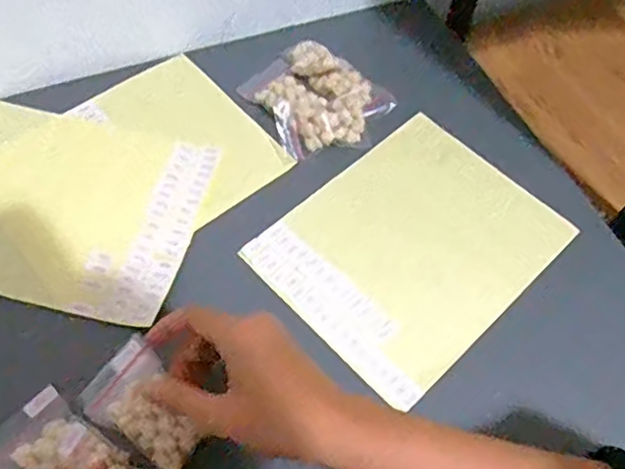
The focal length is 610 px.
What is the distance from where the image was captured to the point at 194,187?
1.586 ft

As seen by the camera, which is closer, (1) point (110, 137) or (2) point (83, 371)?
(2) point (83, 371)

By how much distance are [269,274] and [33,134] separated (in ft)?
0.772

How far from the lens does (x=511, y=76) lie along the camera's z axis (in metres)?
0.618

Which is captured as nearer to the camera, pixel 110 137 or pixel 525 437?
pixel 525 437

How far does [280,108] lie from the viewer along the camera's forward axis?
0.491m

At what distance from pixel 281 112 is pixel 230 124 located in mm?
53

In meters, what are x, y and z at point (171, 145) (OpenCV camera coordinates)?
(-0.117, -0.073, 0.507)

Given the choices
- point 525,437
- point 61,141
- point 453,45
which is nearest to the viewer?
point 525,437

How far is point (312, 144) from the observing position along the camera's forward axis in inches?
19.75

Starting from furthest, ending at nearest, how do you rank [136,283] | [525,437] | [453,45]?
[453,45] → [136,283] → [525,437]

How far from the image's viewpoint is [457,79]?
1.894ft

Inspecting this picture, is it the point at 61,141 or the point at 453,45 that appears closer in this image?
the point at 61,141

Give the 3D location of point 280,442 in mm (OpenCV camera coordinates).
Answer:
(-17, 108, 319)

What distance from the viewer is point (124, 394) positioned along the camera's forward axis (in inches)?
14.10

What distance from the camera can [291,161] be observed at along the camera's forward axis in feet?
1.641

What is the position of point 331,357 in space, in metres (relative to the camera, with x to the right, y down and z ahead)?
(0.013, 0.084, 0.417)

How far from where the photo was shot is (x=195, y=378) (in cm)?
34.4

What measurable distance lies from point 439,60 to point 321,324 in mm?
301

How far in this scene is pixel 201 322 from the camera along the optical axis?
34.8 cm

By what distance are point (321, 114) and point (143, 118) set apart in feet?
0.497

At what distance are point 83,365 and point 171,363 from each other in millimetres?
84

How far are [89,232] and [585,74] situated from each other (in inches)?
20.26
